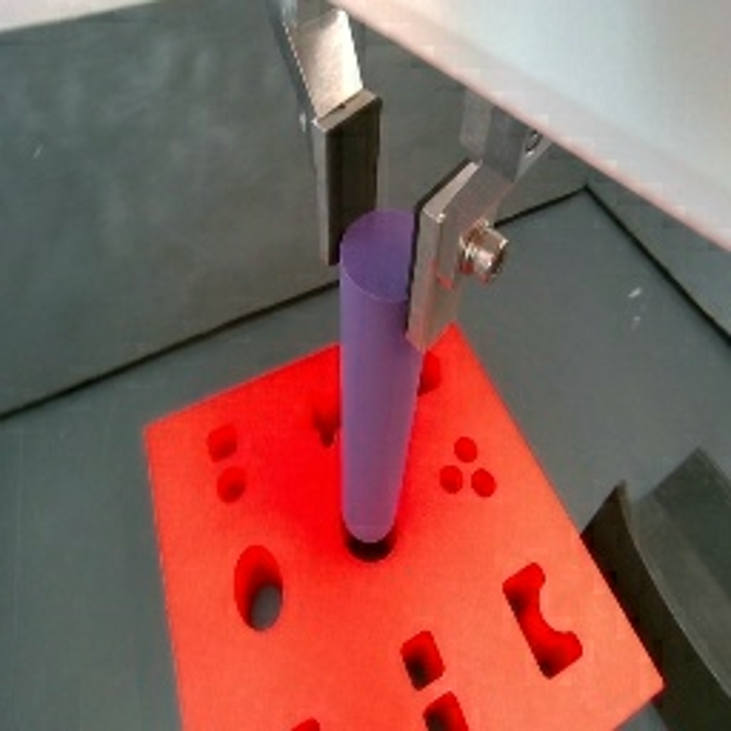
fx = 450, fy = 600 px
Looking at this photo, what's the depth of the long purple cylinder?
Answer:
Approx. 0.168 metres.
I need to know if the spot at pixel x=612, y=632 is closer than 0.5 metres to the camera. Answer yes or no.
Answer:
Yes.
